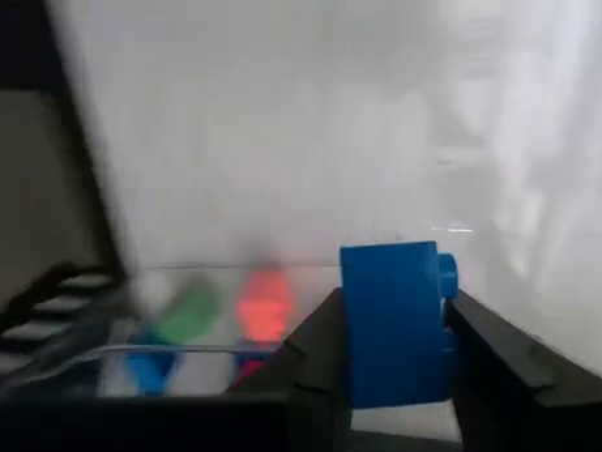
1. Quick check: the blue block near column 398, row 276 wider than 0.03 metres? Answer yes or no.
No
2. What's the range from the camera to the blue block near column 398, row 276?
Approximately 0.081 metres
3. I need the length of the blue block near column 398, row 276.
Approximately 0.030 metres
